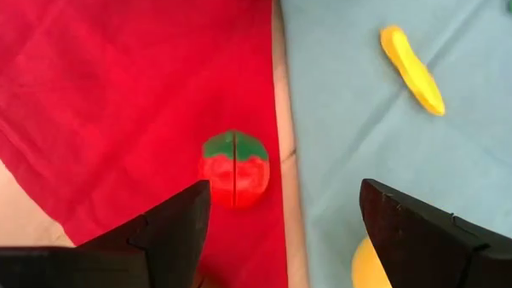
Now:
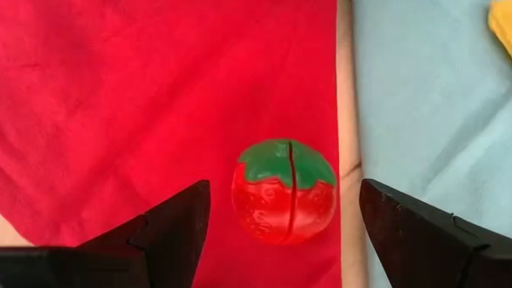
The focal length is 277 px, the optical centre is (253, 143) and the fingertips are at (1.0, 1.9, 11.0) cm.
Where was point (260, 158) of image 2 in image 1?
[214, 144]
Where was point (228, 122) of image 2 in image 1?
[197, 123]
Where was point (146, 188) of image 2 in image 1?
[140, 175]
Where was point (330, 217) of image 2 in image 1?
[266, 182]
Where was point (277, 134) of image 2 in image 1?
[232, 129]
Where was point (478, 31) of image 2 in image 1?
[374, 50]
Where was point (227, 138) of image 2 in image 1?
[196, 134]
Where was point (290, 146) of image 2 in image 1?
[234, 134]
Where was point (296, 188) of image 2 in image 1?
[236, 161]
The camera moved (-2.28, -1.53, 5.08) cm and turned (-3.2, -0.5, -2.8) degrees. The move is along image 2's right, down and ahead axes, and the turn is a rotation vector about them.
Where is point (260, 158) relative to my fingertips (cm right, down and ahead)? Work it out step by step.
Same point in image 1: (214, 144)
Lens distortion: small
Without the rotation = (214, 144) rotated by (3.2, 0.5, 2.8) degrees = (217, 127)
Disparity in x = 217 - 260 = -43 px
Pixels from centre = 217 - 253 = -36 px
Depth = (focal length * move right - pixels from centre * move ahead) / disparity = (277 * (-2.28) - (-36) * 5.08) / (-43) = (-631.56 - (-182.88)) / (-43) = -448.68 / (-43) = 10.4 cm
Right of the camera = (x - centre x) * depth / focal length = (260 - 253) * 10.4 / 277 = 0.3 cm
Down from the camera = (y - centre y) * depth / focal length = (158 - 143) * 10.4 / 277 = 0.6 cm
From the fingertips = (right, down, depth) - fingertips = (0.3, 0.6, 10.4) - (1.0, 1.9, 11.0) = (-0.7, -1.3, -0.6) cm
Between the fingers? maybe
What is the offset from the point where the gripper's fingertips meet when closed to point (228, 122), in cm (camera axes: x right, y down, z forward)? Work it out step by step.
Same point in image 1: (197, 123)
Lens distortion: small
Without the rotation = (197, 123) rotated by (3.2, 0.5, 2.8) degrees = (201, 105)
Disparity in x = 201 - 228 = -27 px
Pixels from centre = 201 - 253 = -52 px
Depth = (focal length * move right - pixels from centre * move ahead) / disparity = (277 * (-2.28) - (-52) * 5.08) / (-27) = (-631.56 - (-264.16)) / (-27) = -367.4 / (-27) = 13.6 cm
Right of the camera = (x - centre x) * depth / focal length = (228 - 253) * 13.6 / 277 = -1.2 cm
Down from the camera = (y - centre y) * depth / focal length = (122 - 143) * 13.6 / 277 = -1.0 cm
From the fingertips = (right, down, depth) - fingertips = (-1.2, -1.0, 13.6) - (1.0, 1.9, 11.0) = (-2.2, -2.9, 2.6) cm
Between the fingers? no
